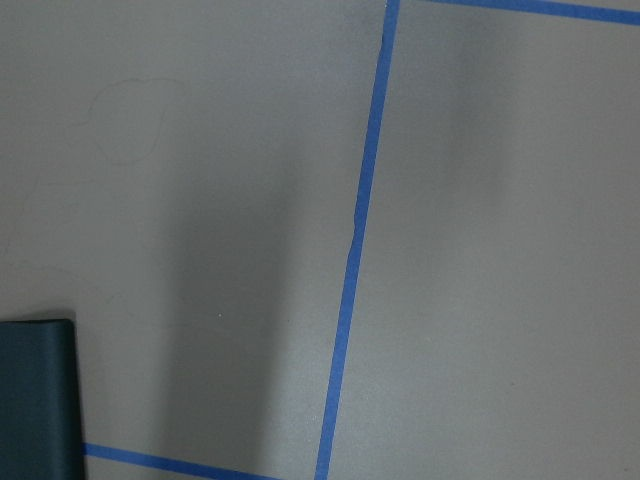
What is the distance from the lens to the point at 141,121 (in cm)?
36.9

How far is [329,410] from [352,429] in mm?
23

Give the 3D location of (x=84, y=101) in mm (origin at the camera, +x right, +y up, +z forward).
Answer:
(-191, 111, 372)

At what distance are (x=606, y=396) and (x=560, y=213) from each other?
0.144m

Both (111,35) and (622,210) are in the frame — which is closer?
(622,210)

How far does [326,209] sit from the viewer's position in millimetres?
361

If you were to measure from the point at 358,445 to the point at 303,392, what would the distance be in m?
0.060

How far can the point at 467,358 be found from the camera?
1.167ft

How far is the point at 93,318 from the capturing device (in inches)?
14.81

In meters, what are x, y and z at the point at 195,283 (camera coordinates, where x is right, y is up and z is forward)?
(-0.100, -0.036, 0.370)

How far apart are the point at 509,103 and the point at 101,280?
350mm

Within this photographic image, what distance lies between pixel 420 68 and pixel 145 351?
1.023 ft

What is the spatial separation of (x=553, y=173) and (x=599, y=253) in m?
0.070

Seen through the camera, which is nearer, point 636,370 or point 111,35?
point 636,370

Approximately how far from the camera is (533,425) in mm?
353

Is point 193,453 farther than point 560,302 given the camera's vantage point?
Yes

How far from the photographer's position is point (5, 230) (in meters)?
0.380

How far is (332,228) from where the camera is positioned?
361mm

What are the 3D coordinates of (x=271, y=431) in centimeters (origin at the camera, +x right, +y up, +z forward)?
(-3.9, -15.4, 36.8)

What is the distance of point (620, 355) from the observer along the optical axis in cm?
34.8

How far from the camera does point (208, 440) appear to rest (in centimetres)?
37.2
